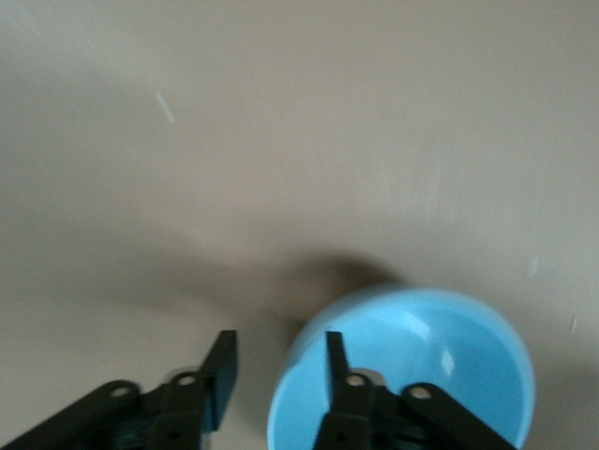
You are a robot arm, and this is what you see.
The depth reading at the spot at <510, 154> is 21.0 cm.
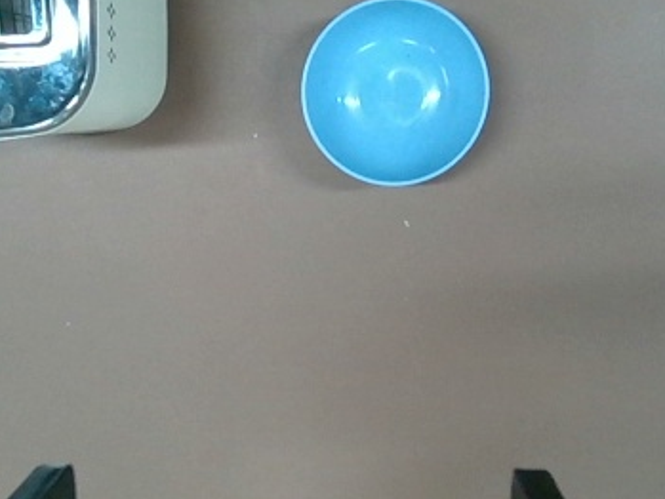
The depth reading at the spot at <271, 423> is 63.7 cm.
